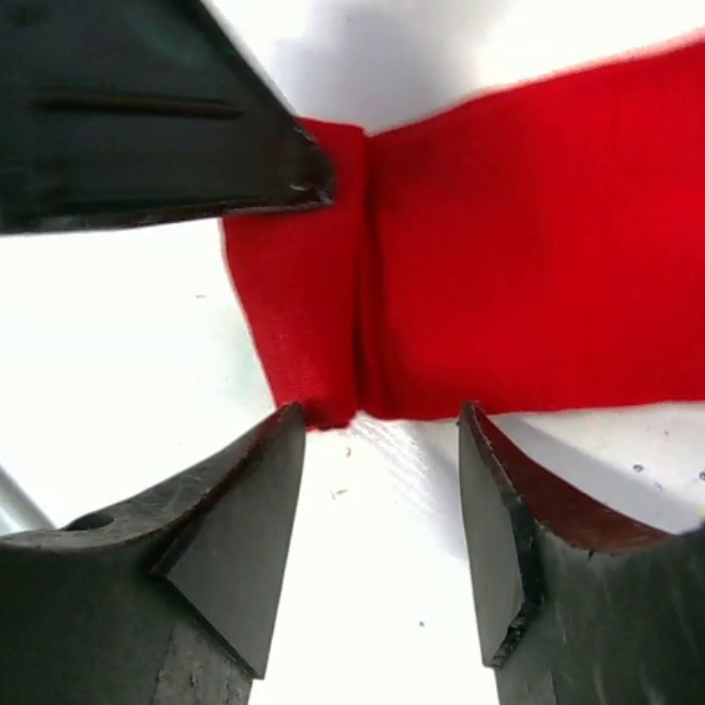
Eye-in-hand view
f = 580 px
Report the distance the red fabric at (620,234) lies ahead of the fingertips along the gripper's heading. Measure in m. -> 0.029
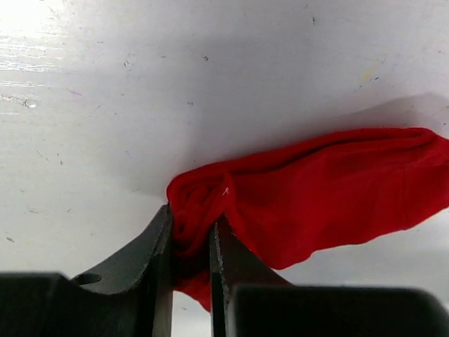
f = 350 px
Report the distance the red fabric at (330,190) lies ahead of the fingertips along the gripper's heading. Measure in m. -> 0.012
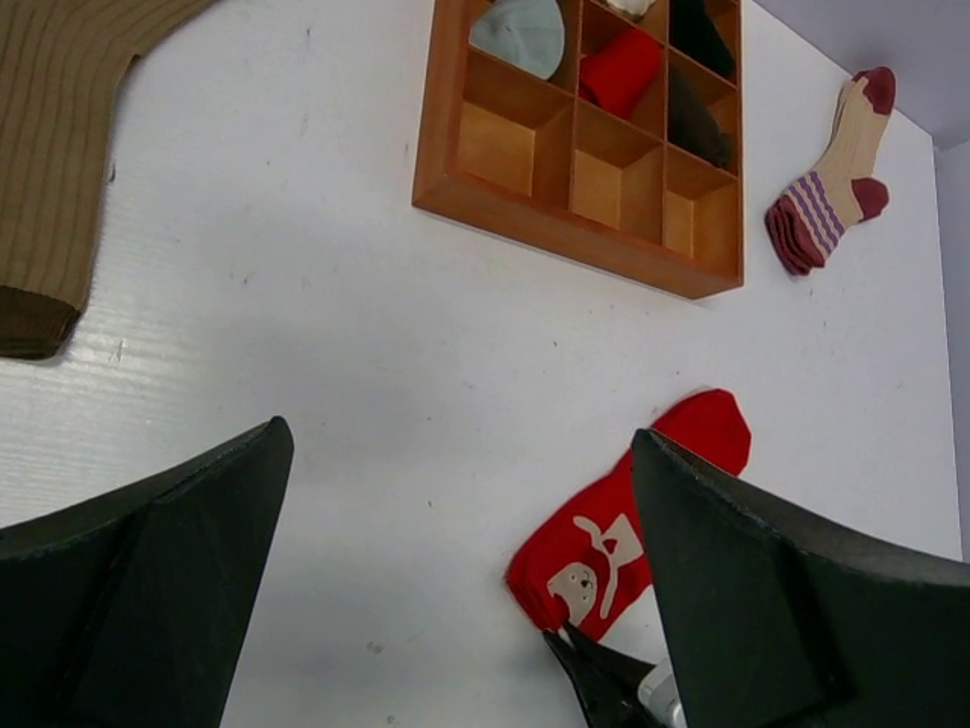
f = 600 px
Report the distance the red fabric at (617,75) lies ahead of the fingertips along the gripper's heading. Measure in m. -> 0.346
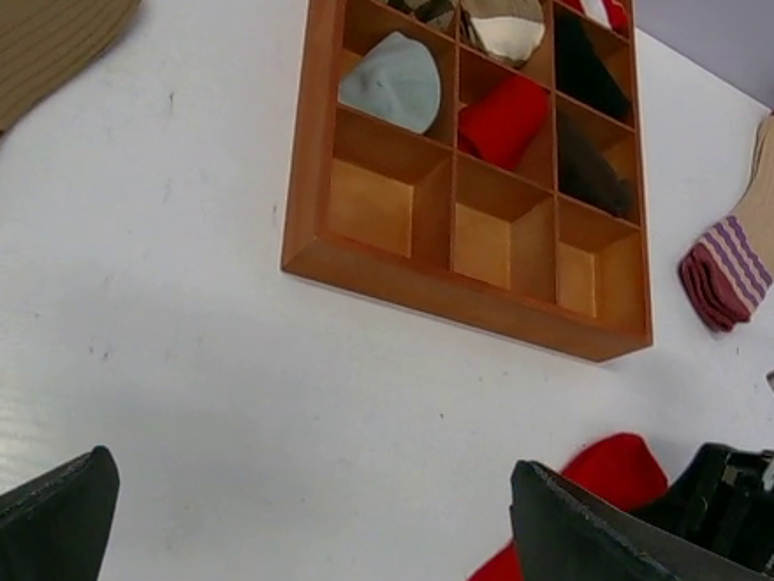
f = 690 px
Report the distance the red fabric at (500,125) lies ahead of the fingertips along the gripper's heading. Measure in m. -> 0.342
